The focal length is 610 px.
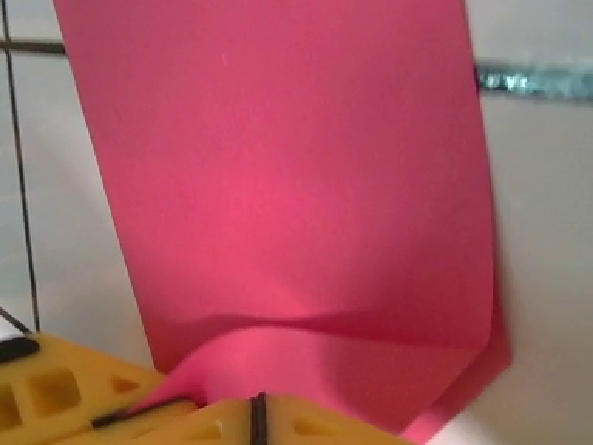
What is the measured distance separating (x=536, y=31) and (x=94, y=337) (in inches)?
5.79

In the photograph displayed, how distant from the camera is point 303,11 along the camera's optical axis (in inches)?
3.96

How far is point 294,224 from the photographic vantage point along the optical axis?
11.3cm

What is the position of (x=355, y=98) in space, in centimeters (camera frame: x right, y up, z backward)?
(0.9, 2.0, -9.8)

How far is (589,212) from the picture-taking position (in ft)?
0.26

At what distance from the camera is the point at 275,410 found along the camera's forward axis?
0.273ft

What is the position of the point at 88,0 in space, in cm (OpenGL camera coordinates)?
(-5.0, 5.3, -14.1)

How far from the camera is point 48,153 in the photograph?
0.17 m

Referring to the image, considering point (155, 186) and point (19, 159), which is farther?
point (19, 159)

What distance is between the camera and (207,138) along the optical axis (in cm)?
12.3

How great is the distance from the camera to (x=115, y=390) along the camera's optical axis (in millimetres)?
136

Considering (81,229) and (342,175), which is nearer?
(342,175)

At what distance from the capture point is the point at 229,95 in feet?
0.38

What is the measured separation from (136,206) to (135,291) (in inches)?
0.93

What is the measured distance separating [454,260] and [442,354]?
1.5cm

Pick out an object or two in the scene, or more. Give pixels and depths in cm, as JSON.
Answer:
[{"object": "paper", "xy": [278, 136], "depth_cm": 11.0}]

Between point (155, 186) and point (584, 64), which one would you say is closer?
point (584, 64)
